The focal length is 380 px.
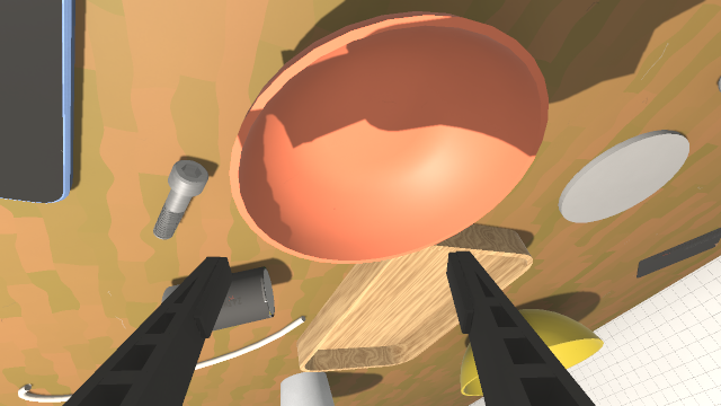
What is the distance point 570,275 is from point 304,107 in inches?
13.88

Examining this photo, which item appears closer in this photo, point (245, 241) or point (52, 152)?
point (52, 152)

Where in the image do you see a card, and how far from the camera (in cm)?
[678,253], 41.3 cm

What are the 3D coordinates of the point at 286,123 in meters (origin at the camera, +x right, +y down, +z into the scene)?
(-0.031, -0.034, 0.162)

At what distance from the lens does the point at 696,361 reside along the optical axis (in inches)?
18.76

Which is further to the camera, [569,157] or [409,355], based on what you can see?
[409,355]

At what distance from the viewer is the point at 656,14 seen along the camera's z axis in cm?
17.3

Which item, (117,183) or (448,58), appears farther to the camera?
(117,183)

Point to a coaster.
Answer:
[623, 176]

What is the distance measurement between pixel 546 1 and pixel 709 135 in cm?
19.2

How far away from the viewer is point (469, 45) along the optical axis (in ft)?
0.463

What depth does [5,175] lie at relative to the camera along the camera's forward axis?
151 millimetres

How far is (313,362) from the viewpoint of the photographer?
0.370 metres

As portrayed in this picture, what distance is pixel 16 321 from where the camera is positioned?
0.783ft

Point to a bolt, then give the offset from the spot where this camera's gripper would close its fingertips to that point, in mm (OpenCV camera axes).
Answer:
(183, 187), offset (-71, -26, 47)

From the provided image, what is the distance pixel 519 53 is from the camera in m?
0.126

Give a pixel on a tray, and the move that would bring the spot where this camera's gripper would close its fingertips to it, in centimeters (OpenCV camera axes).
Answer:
[402, 302], offset (4.5, 7.0, 22.2)

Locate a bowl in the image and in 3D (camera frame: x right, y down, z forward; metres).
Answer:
(388,138), at (0.014, -0.032, 0.188)

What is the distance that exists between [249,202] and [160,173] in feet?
0.178

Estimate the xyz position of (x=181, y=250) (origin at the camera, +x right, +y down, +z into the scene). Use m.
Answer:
(-0.105, 0.028, 0.223)

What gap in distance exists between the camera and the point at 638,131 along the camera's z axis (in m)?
0.236

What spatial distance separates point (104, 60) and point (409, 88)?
117 millimetres

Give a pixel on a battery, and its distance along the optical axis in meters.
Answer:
[243, 299], 0.230 meters
